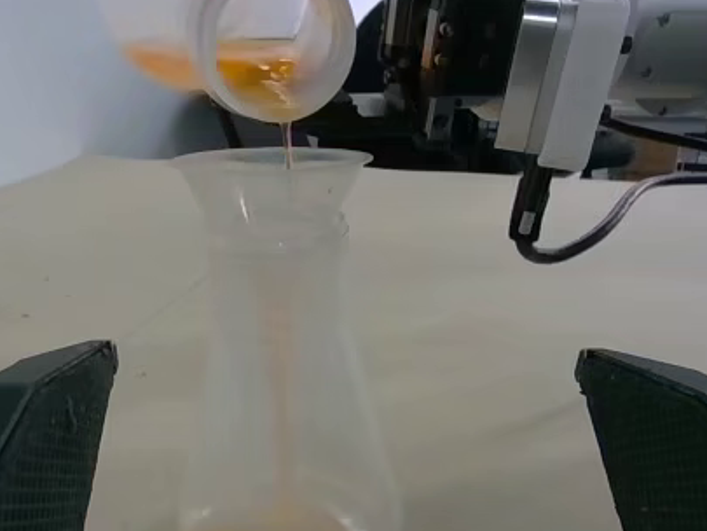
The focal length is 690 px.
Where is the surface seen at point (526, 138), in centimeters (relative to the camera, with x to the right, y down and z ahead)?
(5.3, -3.9, 22.1)

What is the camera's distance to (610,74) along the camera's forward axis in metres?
0.214

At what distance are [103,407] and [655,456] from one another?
72 mm

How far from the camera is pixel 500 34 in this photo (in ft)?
0.803

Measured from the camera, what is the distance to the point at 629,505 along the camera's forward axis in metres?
0.089

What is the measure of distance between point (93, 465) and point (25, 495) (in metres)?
0.022

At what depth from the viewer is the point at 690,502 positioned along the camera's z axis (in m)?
0.076

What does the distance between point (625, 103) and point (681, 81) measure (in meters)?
0.022

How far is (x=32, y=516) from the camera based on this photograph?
2.60 inches

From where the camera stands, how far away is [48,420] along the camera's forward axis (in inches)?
2.83

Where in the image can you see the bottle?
(287, 446)

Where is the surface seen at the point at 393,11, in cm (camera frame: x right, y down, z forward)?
(1.4, -9.3, 26.4)

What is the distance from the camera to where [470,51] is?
0.245 m

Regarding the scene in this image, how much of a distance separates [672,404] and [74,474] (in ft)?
0.232

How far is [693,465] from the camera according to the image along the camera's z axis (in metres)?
0.076

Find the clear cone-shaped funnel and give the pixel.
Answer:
(273, 180)
